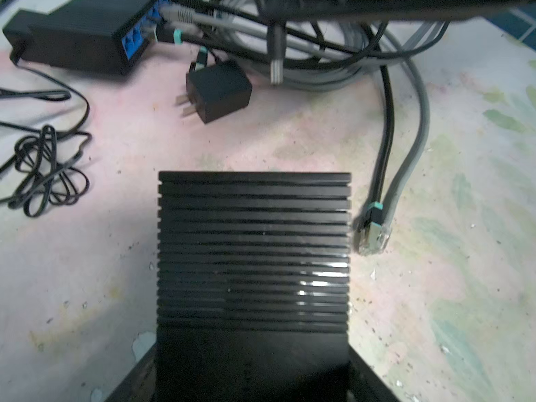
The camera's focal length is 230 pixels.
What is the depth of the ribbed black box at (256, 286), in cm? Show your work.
True size: about 6.3 cm
Edge pixels: (158, 286), (349, 287)
Apparent size = sqrt((349 - 158)^2 + (287 - 286)^2) = 191 px
Depth = focal length * true size / apparent size = 230 * 6.3 / 191 = 7.6 cm
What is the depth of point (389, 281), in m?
0.176
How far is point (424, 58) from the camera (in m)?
0.303
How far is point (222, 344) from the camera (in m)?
0.077
